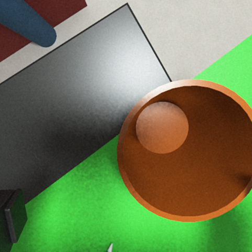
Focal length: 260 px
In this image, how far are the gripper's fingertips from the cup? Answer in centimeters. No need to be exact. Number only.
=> 10
